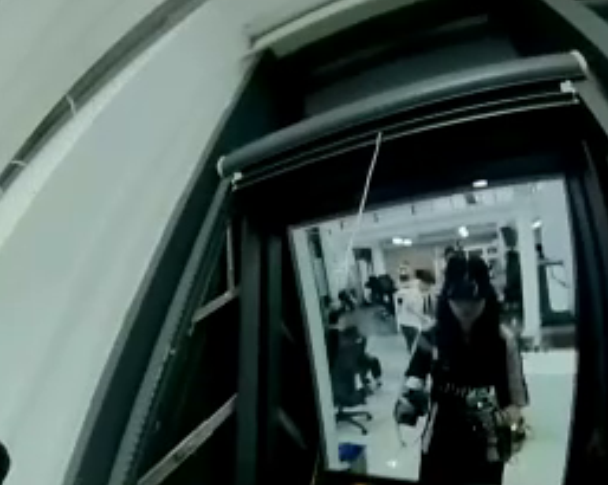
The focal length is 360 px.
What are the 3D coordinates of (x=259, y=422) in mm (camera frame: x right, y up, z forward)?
(-83, -358, 655)

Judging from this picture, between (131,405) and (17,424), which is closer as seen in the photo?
(17,424)

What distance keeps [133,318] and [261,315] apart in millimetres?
292

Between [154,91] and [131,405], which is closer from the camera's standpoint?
[131,405]

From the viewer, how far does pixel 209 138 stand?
88.7 cm

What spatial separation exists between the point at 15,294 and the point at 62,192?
7.14 inches

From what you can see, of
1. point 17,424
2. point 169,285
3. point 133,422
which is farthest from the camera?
point 169,285

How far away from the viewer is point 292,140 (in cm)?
73.0

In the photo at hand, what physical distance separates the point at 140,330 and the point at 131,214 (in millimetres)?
219

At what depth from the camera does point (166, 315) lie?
0.571 metres

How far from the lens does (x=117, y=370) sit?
0.465m

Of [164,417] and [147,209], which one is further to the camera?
[147,209]

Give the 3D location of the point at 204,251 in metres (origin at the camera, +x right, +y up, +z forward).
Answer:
(-0.177, -0.012, 0.644)

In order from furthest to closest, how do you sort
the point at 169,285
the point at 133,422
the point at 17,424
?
the point at 169,285, the point at 133,422, the point at 17,424

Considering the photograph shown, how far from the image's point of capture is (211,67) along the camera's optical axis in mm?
976

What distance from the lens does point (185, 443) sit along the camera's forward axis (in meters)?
0.505

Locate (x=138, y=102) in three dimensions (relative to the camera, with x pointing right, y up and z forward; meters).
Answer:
(-0.313, 0.297, 0.695)

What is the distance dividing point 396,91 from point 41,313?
2.240 feet

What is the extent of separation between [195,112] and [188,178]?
191mm

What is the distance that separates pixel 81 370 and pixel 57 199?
0.267 meters

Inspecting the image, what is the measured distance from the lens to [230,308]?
2.327 ft

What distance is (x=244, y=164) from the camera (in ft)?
2.543

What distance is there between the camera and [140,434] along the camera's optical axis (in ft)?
1.347
